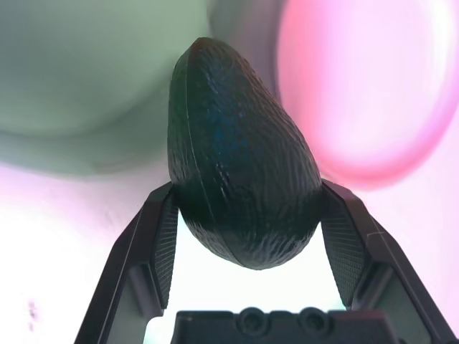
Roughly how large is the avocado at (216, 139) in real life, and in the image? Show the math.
True size ≈ 9.0 cm
Endpoints: (172, 76), (296, 254)
Size in the image = √((296 − 172)² + (254 − 76)²) = 217 px
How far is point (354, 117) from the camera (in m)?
0.218
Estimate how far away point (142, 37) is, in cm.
16.3
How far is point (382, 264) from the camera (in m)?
0.085
